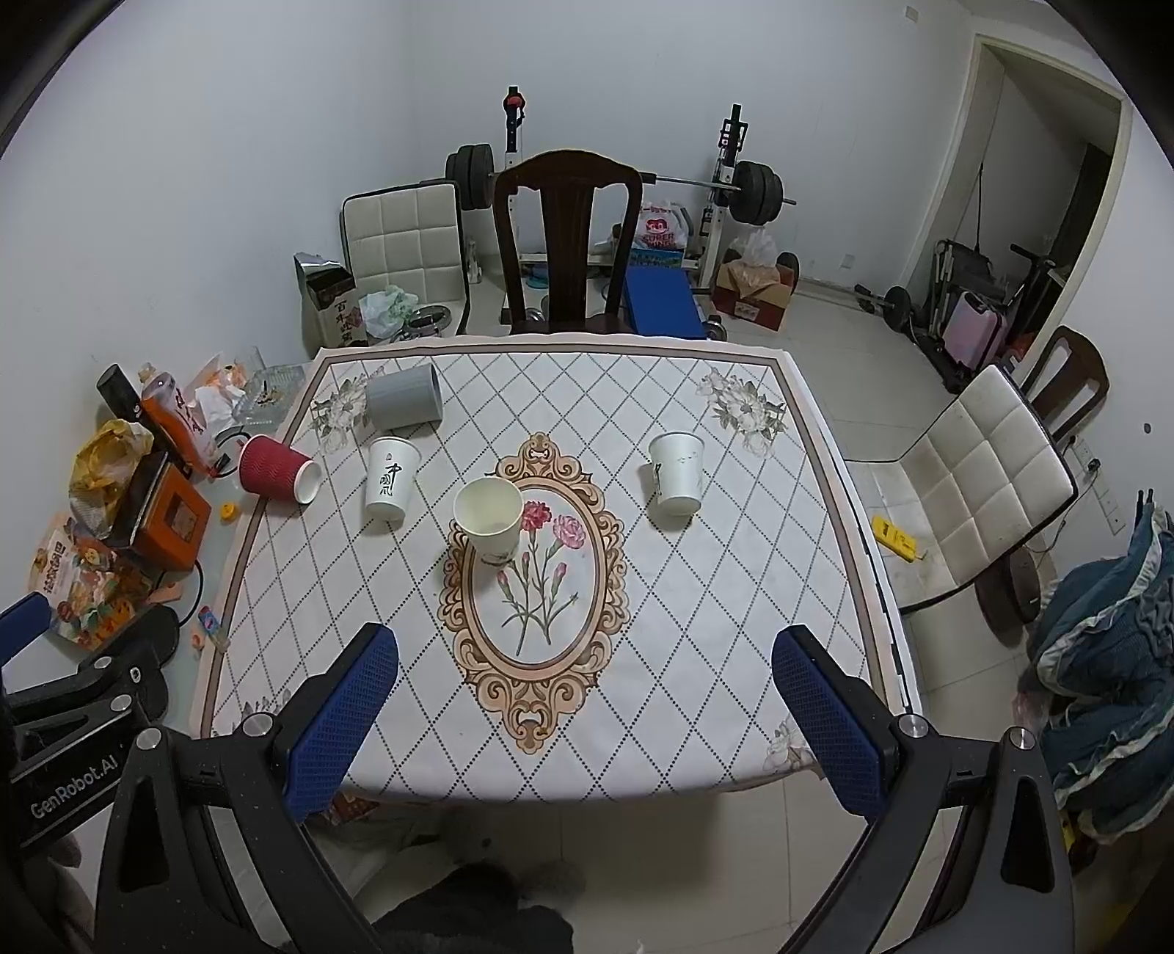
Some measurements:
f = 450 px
If a divider is placed between the grey cup at (401, 398) and the white printed cup at (674, 452), on which side of it in the image does the grey cup at (401, 398) end up, right or left? Answer in JSON.

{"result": "left"}

To approach the grey cup at (401, 398) from the side facing the white printed cup at (674, 452), do I come in from the right or left, in the camera view? Answer in JSON.

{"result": "right"}

